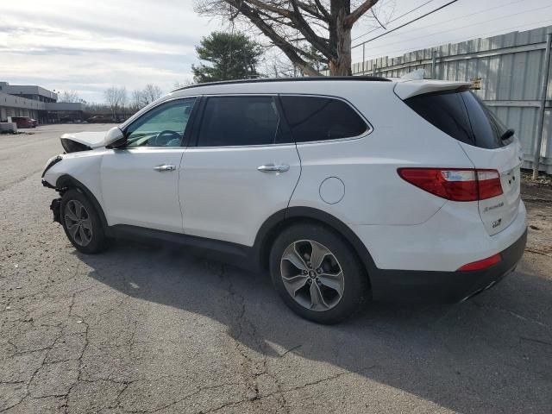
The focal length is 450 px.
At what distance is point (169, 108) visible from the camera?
4355 mm

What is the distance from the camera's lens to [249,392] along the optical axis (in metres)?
2.65

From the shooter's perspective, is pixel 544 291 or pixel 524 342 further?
pixel 544 291

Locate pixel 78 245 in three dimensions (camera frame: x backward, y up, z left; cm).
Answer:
(-512, -44, 227)

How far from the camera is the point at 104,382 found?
9.08 ft

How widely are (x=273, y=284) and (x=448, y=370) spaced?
1.42 metres

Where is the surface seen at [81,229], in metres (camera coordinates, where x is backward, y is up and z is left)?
(-5.05, -0.26, 2.20)

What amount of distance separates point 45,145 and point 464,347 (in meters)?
26.4

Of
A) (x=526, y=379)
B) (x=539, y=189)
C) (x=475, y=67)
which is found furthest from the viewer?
(x=475, y=67)

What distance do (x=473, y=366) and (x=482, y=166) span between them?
4.19 ft

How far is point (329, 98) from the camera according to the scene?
333cm

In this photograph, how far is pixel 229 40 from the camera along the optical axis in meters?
40.8

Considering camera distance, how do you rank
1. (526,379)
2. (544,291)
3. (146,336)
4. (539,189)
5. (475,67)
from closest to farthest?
(526,379)
(146,336)
(544,291)
(539,189)
(475,67)

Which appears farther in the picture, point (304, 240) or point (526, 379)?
point (304, 240)

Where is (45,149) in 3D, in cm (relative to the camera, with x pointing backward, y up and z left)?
(-2155, 276, 1112)

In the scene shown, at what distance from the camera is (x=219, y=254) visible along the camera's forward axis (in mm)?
3902

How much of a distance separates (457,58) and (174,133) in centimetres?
848

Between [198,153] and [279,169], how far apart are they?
0.91 metres

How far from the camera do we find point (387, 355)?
3.00m

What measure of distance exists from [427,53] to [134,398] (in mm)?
11213

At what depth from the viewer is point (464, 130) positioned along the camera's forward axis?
2.98 meters

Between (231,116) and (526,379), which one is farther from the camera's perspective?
(231,116)

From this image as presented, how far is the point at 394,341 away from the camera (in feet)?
10.4
